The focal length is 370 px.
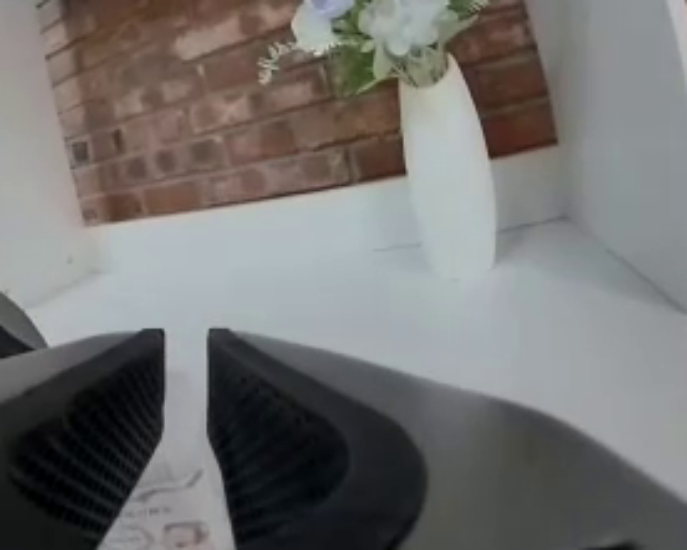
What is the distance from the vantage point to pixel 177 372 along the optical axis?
0.297 m

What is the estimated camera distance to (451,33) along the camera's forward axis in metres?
0.268

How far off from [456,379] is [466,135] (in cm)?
19.4

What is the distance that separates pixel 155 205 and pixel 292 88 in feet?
1.025

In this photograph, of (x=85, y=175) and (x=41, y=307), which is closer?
(x=41, y=307)

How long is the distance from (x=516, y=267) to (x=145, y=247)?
1.586ft

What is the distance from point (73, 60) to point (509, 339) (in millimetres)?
751

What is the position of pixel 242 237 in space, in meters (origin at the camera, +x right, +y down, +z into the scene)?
(-0.133, -0.047, 0.504)

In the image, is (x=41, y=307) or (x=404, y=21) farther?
(x=41, y=307)

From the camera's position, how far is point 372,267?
446mm

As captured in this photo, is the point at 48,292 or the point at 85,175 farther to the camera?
the point at 85,175

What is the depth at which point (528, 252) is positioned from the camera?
15.73 inches

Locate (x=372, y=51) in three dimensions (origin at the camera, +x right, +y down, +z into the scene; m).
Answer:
(0.033, -0.171, 0.274)

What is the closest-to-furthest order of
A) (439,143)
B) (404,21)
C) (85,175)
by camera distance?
(404,21) < (439,143) < (85,175)

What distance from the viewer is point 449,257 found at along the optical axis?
1.233ft

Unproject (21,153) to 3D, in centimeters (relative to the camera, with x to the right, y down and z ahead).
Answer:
(-46.6, -15.5, 39.6)

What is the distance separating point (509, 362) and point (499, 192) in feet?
0.799

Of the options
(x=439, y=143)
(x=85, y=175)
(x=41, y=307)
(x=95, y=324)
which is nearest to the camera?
(x=439, y=143)

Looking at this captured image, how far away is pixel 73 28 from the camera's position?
45.3cm

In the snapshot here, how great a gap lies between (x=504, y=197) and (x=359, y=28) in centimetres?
27.0

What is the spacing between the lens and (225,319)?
37.8cm

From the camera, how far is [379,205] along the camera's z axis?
0.467 metres

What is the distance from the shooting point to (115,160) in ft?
1.831
